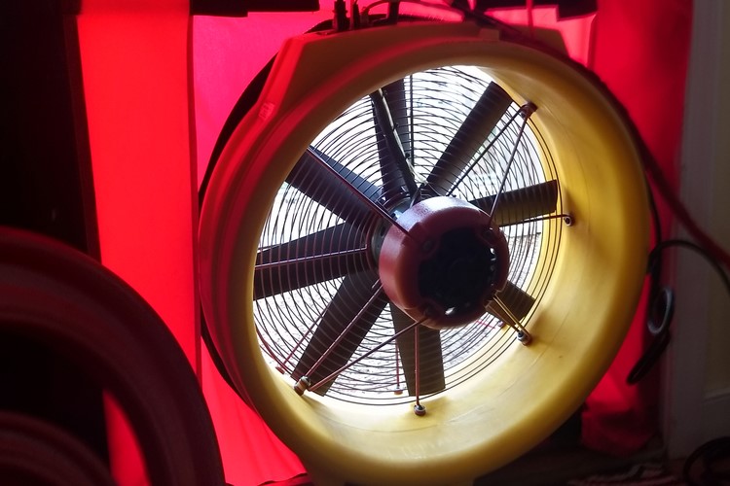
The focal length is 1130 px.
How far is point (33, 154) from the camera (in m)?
1.27
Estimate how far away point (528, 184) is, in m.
1.53
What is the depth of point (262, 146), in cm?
126.3
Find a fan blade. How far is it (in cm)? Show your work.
Location: (339, 327)
Edge pixels: (310, 379), (375, 272)
Apparent span = sqrt((375 - 310)^2 + (379 - 272)^2) = 125 px
True span ≈ 16.3 cm
Depth = focal length * true span / apparent span = 1130 * 16.3 / 125 = 147.4 cm
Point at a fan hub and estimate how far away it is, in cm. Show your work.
Location: (443, 261)
Edge pixels: (405, 312), (482, 211)
Apparent span = sqrt((482 - 405)^2 + (312 - 211)^2) = 127 px
True span ≈ 15.6 cm
Depth = focal length * true span / apparent span = 1130 * 15.6 / 127 = 138.8 cm
